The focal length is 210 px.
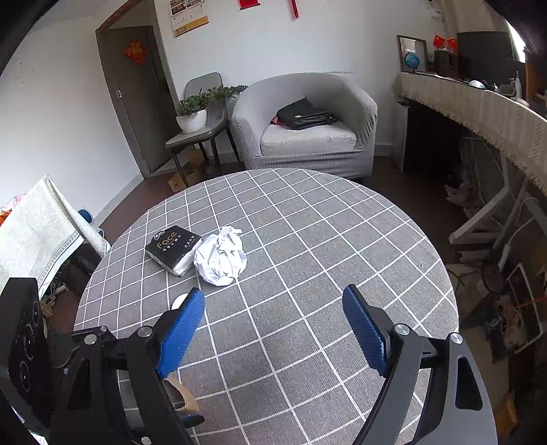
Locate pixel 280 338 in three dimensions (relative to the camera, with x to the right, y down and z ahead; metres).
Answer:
(0.006, 0.087, 0.155)

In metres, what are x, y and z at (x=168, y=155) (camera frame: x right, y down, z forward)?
(-1.366, -0.978, 2.371)

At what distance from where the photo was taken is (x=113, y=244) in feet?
0.973

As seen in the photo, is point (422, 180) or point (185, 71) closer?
point (422, 180)

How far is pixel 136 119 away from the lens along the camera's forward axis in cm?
179.4

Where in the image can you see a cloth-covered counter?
(479, 110)

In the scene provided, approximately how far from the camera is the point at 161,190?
1714mm

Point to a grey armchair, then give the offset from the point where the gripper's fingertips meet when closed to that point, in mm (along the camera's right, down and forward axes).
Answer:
[304, 127], offset (170, -591, 893)

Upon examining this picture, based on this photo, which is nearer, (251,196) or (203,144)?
(251,196)

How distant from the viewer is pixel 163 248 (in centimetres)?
22.6

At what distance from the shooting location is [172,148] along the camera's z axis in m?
1.245

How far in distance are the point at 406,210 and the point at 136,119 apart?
106.66 inches

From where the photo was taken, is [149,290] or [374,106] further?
[374,106]

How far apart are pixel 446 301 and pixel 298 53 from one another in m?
1.577

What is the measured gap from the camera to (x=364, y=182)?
108.2 centimetres

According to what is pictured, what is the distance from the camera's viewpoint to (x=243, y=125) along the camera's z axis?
873 millimetres

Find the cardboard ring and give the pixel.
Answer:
(186,401)

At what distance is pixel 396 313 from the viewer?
0.146 m

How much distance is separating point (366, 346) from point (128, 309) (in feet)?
0.816

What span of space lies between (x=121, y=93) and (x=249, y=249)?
256.5 centimetres
